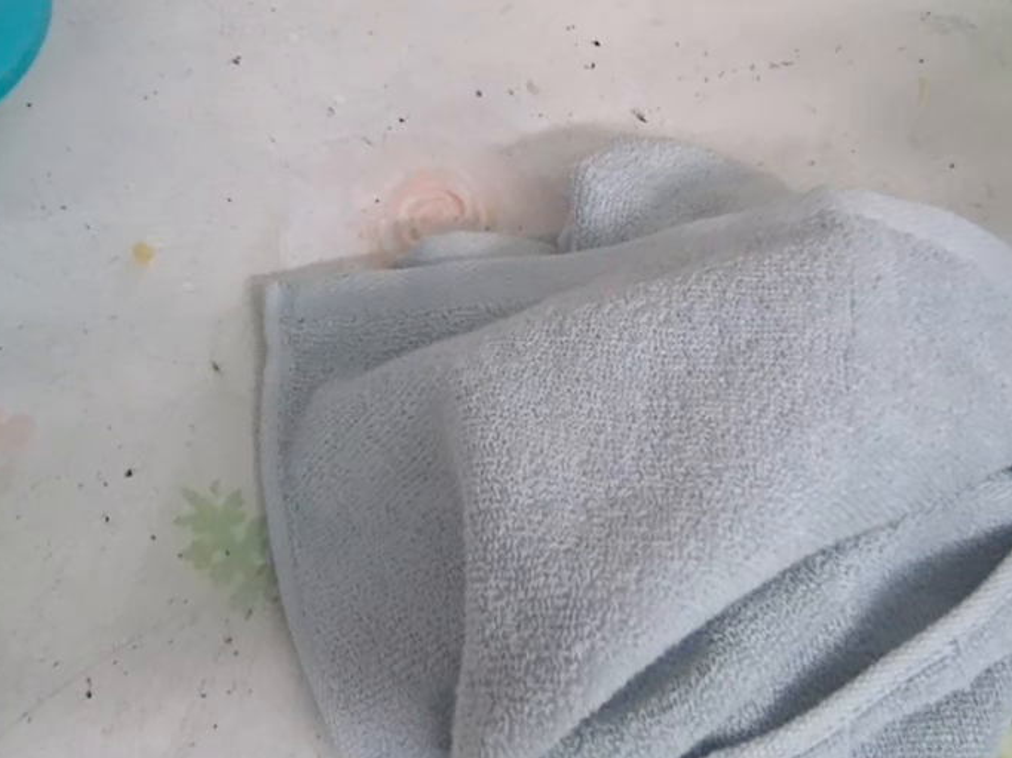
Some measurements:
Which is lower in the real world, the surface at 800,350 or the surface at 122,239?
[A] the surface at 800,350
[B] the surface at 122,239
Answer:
[B]
